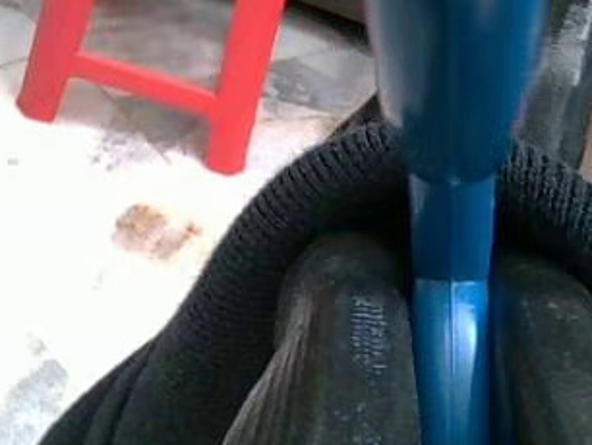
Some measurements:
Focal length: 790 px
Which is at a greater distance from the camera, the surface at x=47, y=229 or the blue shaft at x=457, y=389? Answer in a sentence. That would be the surface at x=47, y=229.
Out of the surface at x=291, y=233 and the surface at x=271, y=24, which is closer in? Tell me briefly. Looks like the surface at x=291, y=233.
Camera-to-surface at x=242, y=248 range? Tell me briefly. 96 mm from the camera.
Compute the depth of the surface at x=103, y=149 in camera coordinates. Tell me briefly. About 1179 mm.
